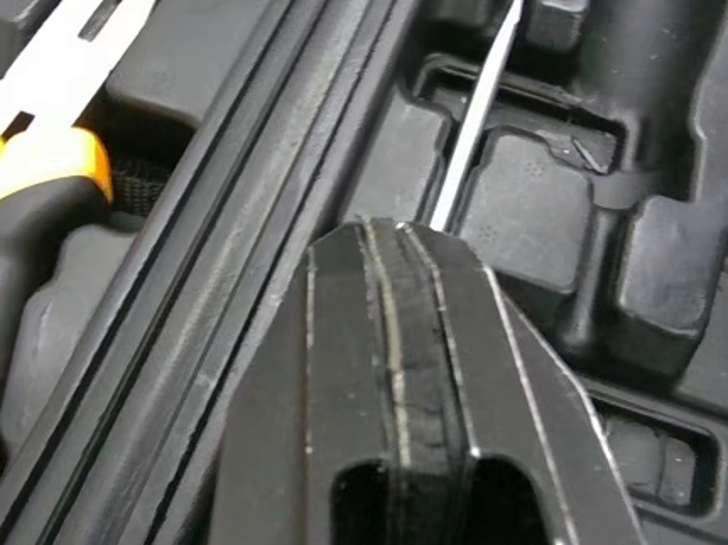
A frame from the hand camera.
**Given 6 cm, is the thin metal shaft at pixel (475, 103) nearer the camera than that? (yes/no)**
No.

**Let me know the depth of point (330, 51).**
The depth is 11.8 cm.

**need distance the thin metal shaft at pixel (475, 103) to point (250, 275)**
6.0 cm or so.

